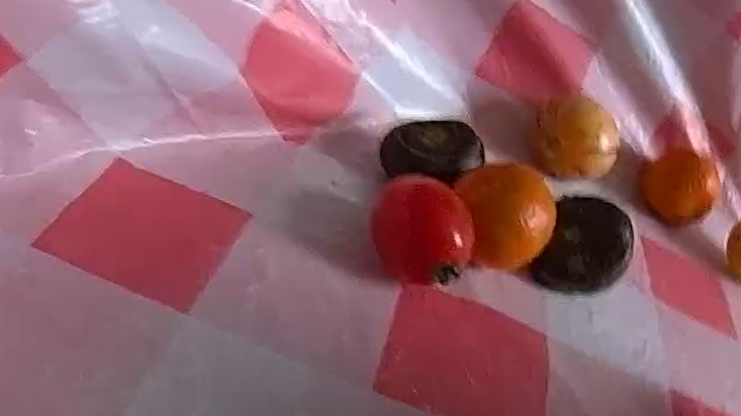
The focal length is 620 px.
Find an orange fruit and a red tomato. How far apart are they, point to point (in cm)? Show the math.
Orange fruit: pixel (512, 207), depth ~ 21.6 cm
Red tomato: pixel (422, 225), depth ~ 19.9 cm
Difference in the image plane ~ 3.5 cm
Depth difference = 21.6 - 19.9 = 1.7 cm
Distance = sqrt(difference in the image plane**2 + depth difference**2) = sqrt(3.5**2 + 1.7**2) = 3.9 cm
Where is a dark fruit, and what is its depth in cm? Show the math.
Position in the image: (439, 147)
Opposite edges: (379, 151), (483, 151)
Size in the image = 483 - 379 = 104 px
Physical size ~ 4.3 cm
Depth = focal length * physical size / size in the image = 620 * 4.3 / 104 = 25.6 cm
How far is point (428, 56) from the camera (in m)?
0.307
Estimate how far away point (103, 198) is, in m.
0.195
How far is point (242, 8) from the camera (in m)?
0.219
